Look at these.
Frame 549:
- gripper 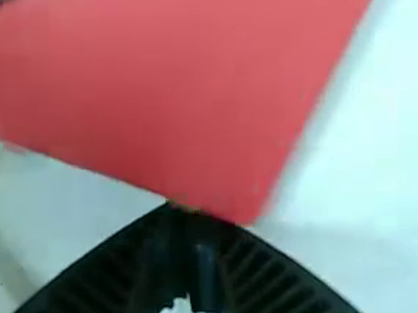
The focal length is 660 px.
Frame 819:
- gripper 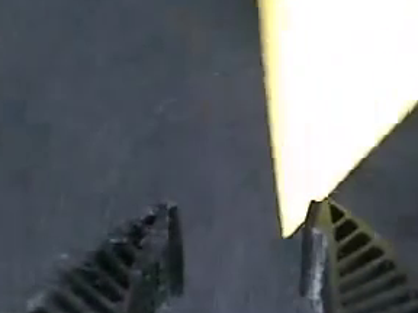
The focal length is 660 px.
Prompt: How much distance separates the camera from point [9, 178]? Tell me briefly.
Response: Close to 180 mm.

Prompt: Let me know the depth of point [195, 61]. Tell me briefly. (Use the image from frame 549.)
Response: About 117 mm from the camera.

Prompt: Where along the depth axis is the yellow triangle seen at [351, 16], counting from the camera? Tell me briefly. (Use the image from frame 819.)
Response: Close to 156 mm.

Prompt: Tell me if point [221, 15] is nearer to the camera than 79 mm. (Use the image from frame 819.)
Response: no

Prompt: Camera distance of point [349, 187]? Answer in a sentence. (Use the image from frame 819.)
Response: It's roughly 168 mm from the lens.

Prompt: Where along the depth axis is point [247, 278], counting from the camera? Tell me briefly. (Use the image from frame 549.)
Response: 112 mm.

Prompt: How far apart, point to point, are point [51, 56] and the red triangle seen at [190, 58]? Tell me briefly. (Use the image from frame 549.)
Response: Somewhere around 24 mm.

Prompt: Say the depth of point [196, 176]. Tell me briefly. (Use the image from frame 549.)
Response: Looks like 128 mm.

